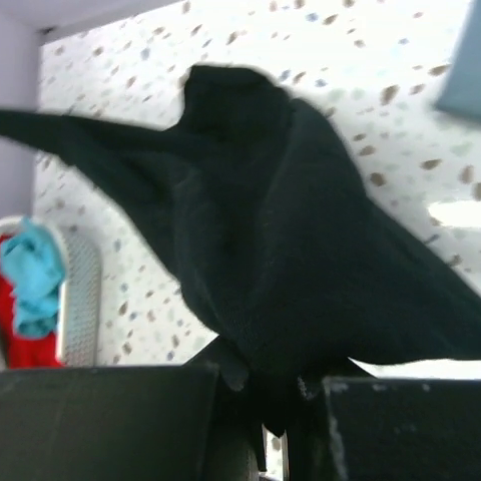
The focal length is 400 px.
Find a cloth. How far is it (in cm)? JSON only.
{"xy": [30, 263], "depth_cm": 60.3}
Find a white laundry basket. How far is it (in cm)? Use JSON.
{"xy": [76, 335], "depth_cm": 64.2}
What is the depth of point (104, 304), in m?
0.69
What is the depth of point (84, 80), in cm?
72.1
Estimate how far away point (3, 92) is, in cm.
76.8
